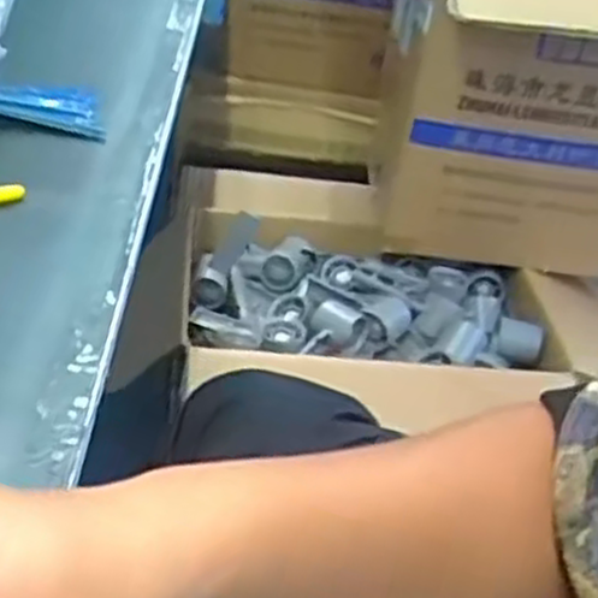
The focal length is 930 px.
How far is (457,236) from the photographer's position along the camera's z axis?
137.9 cm

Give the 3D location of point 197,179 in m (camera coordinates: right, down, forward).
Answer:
(-0.182, -0.214, 1.666)

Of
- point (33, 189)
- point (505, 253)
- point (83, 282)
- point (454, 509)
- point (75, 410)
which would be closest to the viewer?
point (454, 509)

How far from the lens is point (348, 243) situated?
59.19 inches

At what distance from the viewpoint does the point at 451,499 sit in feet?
1.28

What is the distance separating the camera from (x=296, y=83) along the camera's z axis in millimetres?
1959

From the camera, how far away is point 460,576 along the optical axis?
15.48 inches

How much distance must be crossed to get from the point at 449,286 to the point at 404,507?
3.423ft

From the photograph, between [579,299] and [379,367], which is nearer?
[379,367]

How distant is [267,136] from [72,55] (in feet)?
2.41

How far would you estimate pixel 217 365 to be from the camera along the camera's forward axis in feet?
3.64

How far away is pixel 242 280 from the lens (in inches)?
54.23

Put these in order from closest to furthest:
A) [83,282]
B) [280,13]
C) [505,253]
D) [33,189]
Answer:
[83,282] < [33,189] < [505,253] < [280,13]

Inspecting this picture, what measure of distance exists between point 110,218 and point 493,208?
0.79 meters

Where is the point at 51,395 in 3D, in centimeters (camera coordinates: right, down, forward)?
(-13.8, 5.3, 50.8)

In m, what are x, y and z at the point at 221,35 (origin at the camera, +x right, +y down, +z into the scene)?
(-0.163, -0.554, 1.956)

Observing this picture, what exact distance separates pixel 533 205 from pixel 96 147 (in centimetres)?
74.6

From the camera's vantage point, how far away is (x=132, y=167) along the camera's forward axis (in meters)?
0.75

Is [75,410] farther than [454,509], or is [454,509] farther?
[75,410]

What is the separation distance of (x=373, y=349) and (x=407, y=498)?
2.909ft

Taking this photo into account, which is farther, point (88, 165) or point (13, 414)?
point (88, 165)

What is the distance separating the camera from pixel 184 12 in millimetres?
1139

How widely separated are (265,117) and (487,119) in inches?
32.07
